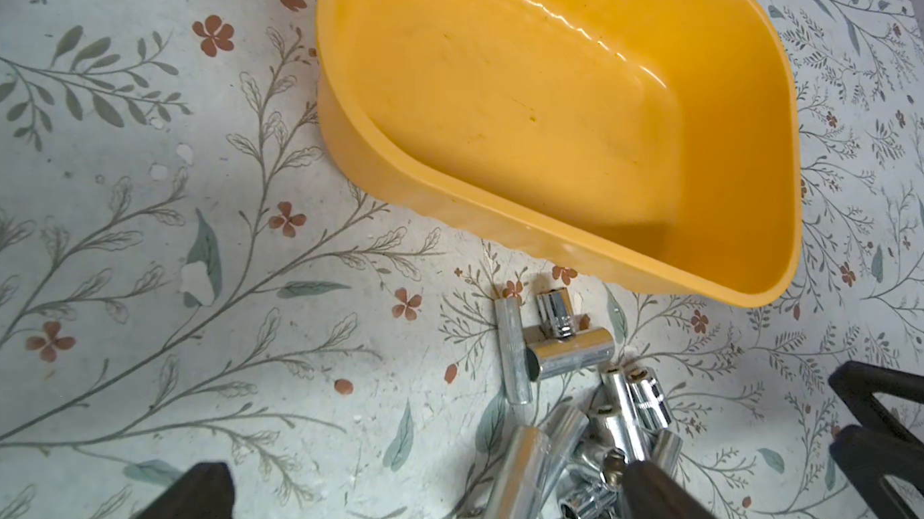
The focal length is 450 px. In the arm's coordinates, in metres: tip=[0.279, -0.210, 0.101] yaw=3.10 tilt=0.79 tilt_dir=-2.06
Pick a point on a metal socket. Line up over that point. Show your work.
Metal socket: at (509, 514)
Going straight down, the gripper lands at: (342, 415)
Error right in the picture ≈ 0.065 m
Error up in the picture ≈ -0.037 m
Picture right, in the arm's axes = (cos(yaw), sin(yaw)) = (cos(3.10), sin(3.10)) = (-0.999, 0.042)
Picture up, in the arm's axes = (-sin(yaw), cos(yaw)) = (-0.042, -0.999)
Move = error right × picture right + error up × picture up = 0.065 × (-0.999, 0.042) + (-0.037) × (-0.042, -0.999) = (-0.063, 0.040) m
Goal = tip + move = (0.279, -0.210) + (-0.063, 0.040) = (0.216, -0.170) m
Length of the move = √((-0.063)² + 0.040²) = 0.075 m
Lined up already (within 0.02 m)? 0.075 ≥ 0.02, so no
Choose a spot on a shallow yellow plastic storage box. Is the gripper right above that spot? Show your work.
Shallow yellow plastic storage box: at (558, 96)
Going straight down, the gripper lands at: (342, 415)
Error right in the picture ≈ 0.113 m
Error up in the picture ≈ 0.152 m
Picture right, in the arm's axes = (cos(yaw), sin(yaw)) = (cos(3.10), sin(3.10)) = (-0.999, 0.042)
Picture up, in the arm's axes = (-sin(yaw), cos(yaw)) = (-0.042, -0.999)
Move = error right × picture right + error up × picture up = 0.113 × (-0.999, 0.042) + 0.152 × (-0.042, -0.999) = (-0.119, -0.147) m
Goal = tip + move = (0.279, -0.210) + (-0.119, -0.147) = (0.160, -0.357) m
Length of the move = √((-0.119)² + (-0.147)²) = 0.189 m
Lined up (within 0.02 m)? 0.189 ≥ 0.02, so no
